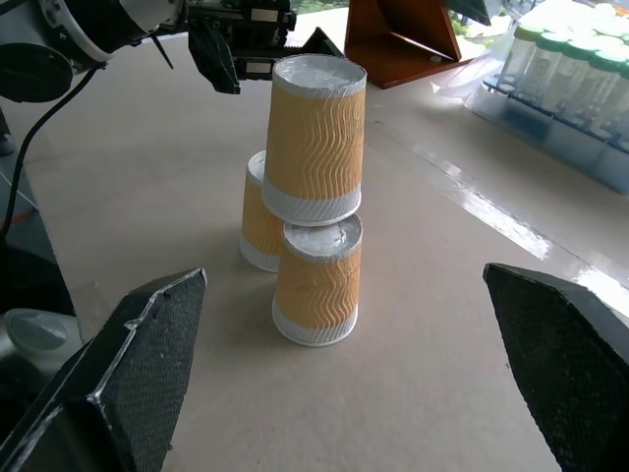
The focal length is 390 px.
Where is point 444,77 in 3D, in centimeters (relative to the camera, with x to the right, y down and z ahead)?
(22.8, -26.6, 64.4)

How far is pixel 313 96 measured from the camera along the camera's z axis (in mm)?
193

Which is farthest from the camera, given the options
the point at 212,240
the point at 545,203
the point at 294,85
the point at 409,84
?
the point at 409,84

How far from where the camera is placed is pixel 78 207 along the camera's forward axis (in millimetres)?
380

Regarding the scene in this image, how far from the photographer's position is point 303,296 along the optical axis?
0.26 metres

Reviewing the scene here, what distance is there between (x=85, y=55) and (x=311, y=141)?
240 millimetres

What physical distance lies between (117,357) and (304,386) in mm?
221

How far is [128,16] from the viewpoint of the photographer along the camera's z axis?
0.30 meters

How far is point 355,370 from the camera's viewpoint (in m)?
0.27

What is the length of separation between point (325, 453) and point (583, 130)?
0.47 meters

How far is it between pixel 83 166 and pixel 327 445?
38.3cm

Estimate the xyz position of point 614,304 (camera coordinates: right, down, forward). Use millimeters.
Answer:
(262, 59, 327)

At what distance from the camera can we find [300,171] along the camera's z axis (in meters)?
0.22

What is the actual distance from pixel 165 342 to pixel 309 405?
0.20 m

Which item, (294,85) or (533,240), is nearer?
(294,85)

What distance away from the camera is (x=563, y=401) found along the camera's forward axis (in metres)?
0.07

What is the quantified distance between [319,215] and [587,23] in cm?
51.2

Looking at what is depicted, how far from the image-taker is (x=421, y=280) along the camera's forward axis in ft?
1.10

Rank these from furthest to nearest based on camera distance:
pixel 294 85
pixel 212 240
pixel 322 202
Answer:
pixel 212 240 > pixel 322 202 > pixel 294 85

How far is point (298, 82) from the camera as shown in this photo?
19.5cm

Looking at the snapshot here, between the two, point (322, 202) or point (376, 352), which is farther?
point (376, 352)

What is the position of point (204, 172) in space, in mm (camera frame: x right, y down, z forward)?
(-116, -71, 433)

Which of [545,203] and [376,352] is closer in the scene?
[376,352]
